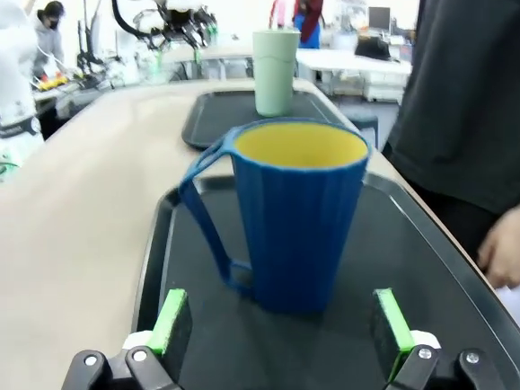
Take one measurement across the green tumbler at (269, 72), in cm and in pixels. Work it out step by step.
Real size ≈ 7.4 cm
Edges: (253, 72), (294, 72)
Size in pixels = 294 - 253 = 41 px
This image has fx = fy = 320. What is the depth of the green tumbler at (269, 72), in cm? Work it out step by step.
Distance from the camera = focal length * real size / size in pixels = 320 * 7.4 / 41 = 57.8 cm
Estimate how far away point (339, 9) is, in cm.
433.2
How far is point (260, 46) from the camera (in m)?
0.527
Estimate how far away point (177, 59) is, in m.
1.539
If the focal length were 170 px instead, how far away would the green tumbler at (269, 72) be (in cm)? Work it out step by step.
Distance from the camera = focal length * real size / size in pixels = 170 * 7.4 / 41 = 30.7 cm
